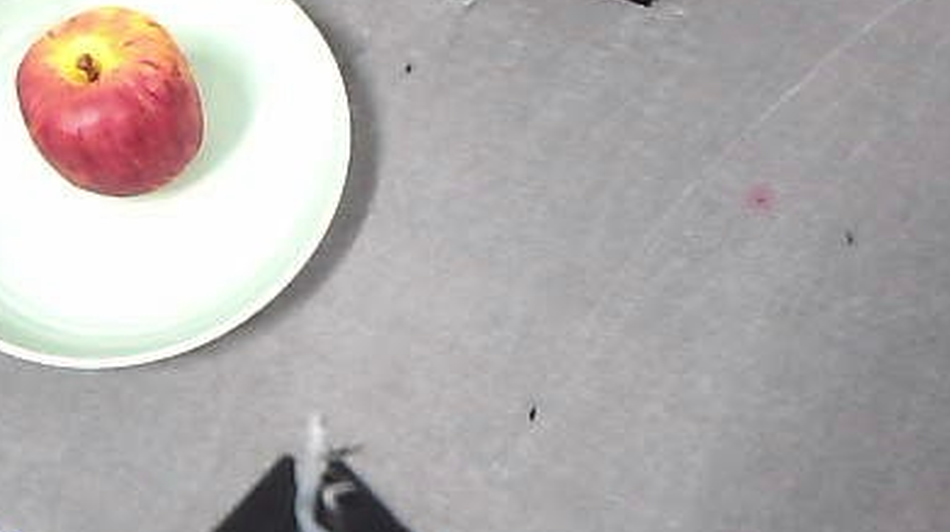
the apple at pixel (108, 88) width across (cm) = 7
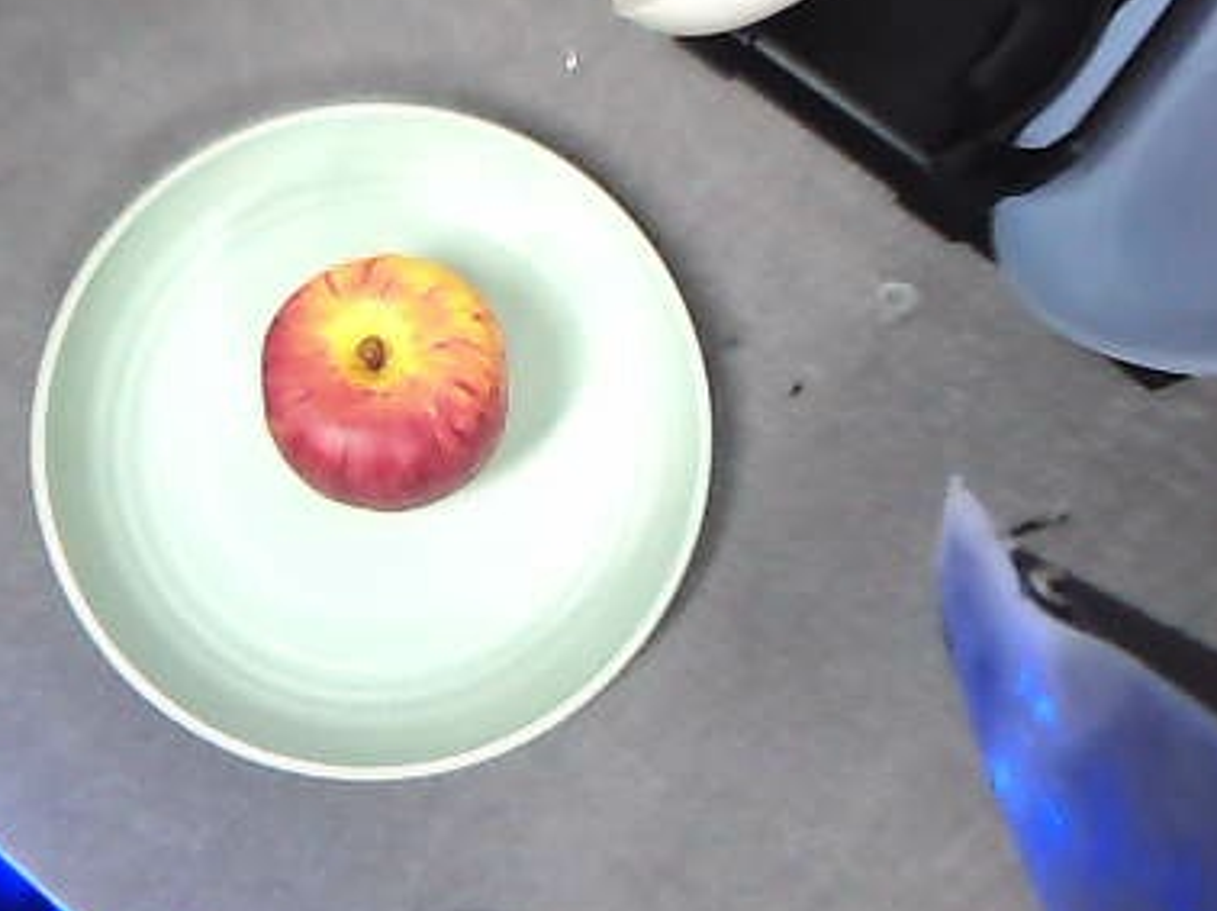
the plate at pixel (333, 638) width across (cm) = 20
